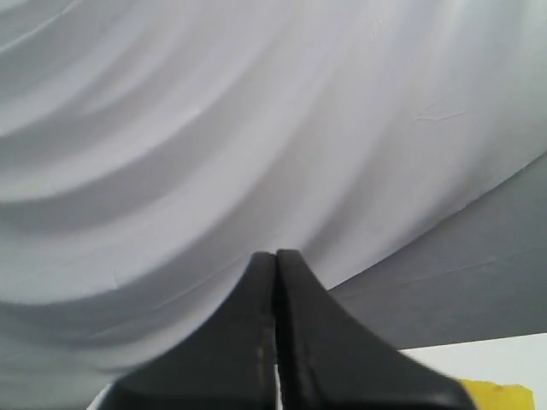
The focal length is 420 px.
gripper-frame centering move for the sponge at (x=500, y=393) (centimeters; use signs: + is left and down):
[-21.6, 25.5]
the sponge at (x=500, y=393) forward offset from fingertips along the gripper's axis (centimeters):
20.9
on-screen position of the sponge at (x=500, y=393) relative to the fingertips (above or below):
below
